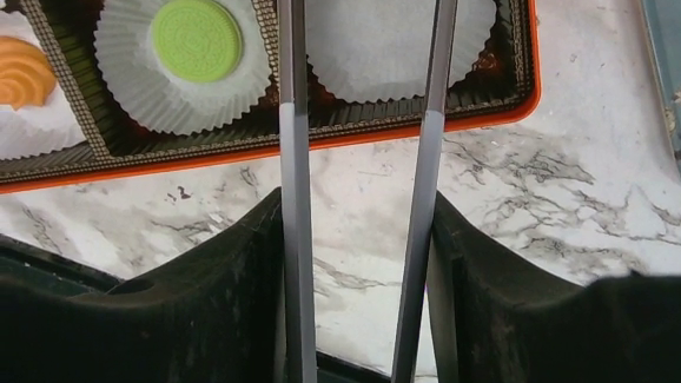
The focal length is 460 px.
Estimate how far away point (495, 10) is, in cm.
20.7
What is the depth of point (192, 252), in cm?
9.2
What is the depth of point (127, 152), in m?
0.231
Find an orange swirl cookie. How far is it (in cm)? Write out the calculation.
Pixel: (27, 78)
Edges: (28, 44), (28, 105)
Span in pixels = 105 − 44 = 61 px
True span ≈ 3.4 cm
Depth = focal length × true span / span in pixels = 460 × 3.4 / 61 = 25.6 cm
